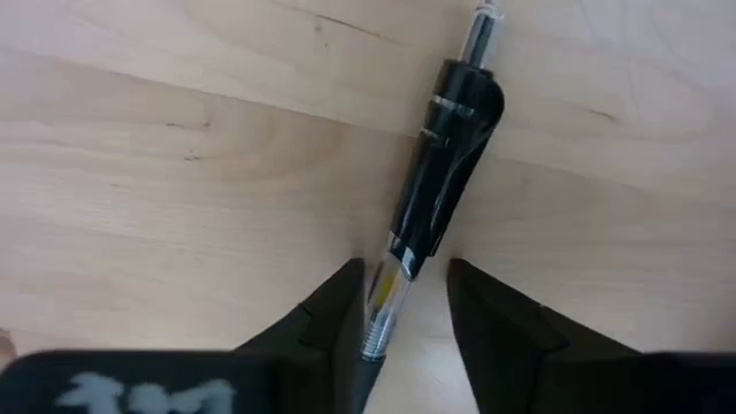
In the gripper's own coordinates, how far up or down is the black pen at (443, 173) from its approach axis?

up by 3.6 cm

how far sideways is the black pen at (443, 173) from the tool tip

right by 0.4 cm

